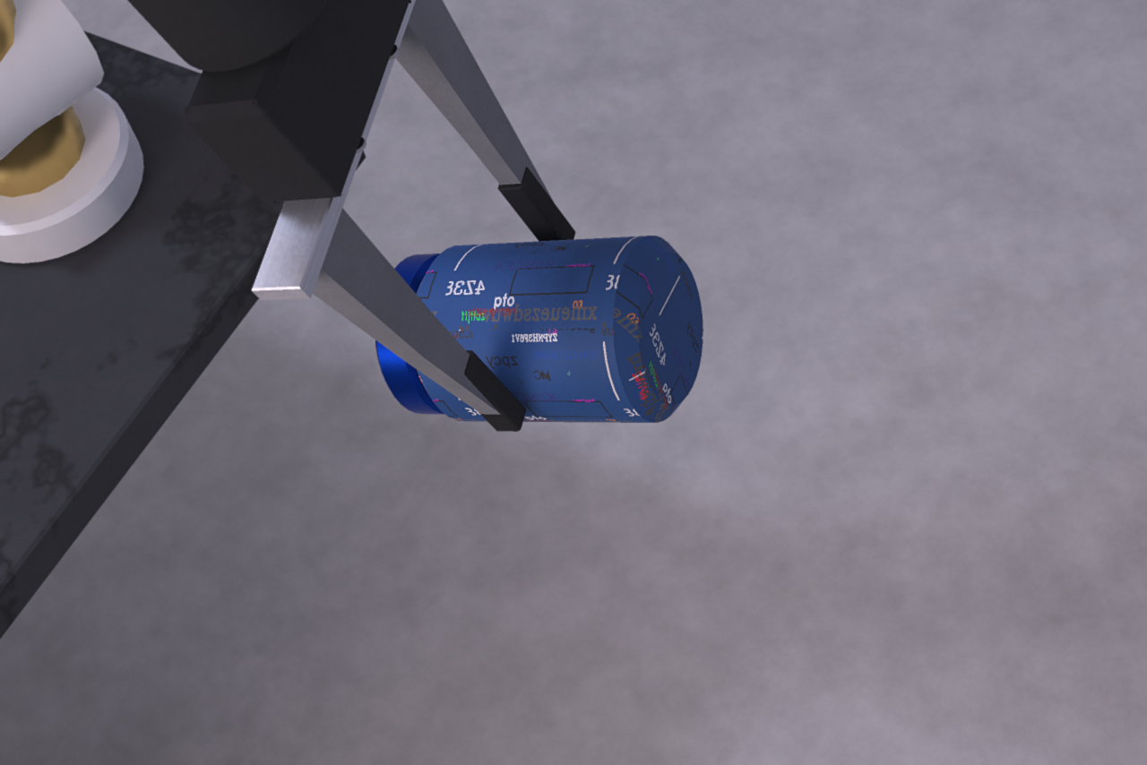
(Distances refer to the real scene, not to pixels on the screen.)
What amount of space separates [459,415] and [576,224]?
4.196 feet

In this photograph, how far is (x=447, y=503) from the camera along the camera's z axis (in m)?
1.690

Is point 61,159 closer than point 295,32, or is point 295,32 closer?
point 295,32

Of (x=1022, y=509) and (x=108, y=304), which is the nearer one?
(x=108, y=304)

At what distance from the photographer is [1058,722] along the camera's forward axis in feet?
4.901

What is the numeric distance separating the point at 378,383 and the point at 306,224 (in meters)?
1.311

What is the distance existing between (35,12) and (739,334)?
97.0cm

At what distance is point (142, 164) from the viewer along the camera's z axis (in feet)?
3.395

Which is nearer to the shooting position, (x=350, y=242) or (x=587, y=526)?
(x=350, y=242)

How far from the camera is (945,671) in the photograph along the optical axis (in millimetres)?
1532

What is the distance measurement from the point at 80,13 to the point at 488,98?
1.738 m

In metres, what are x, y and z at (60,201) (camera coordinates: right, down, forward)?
(-0.301, -0.106, 0.988)

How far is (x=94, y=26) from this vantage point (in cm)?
213.0

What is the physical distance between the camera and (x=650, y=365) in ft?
1.831

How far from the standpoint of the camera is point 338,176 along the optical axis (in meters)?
0.470

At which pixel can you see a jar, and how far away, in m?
(562, 327), 0.557 m

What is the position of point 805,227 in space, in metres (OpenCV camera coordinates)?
(0.251, -0.168, 1.824)

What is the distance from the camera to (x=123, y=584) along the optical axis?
5.525 feet
